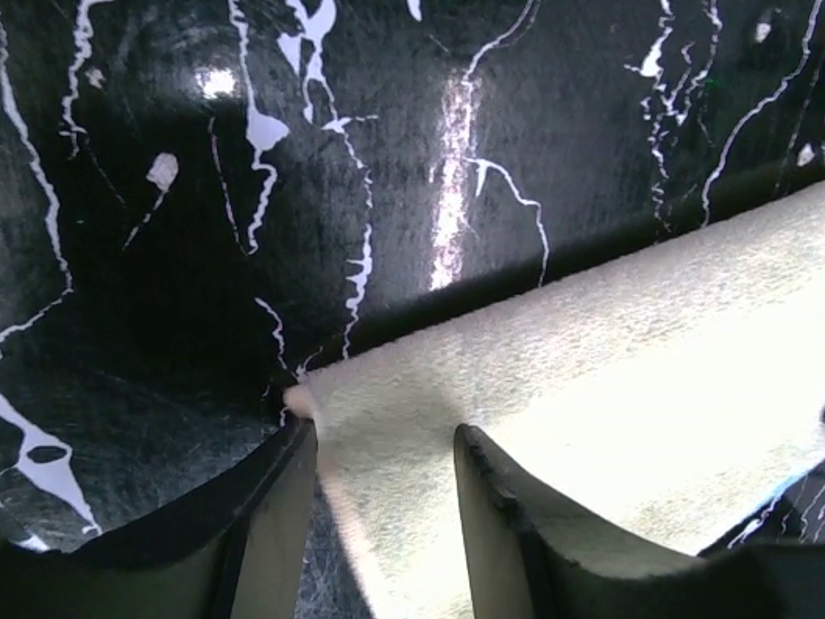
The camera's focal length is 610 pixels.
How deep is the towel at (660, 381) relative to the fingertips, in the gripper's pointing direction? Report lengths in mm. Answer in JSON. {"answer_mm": 29}
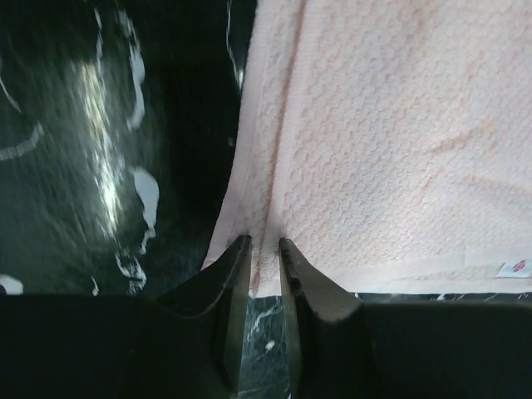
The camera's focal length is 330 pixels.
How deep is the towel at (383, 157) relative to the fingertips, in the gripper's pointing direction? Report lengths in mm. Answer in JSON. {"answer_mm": 24}
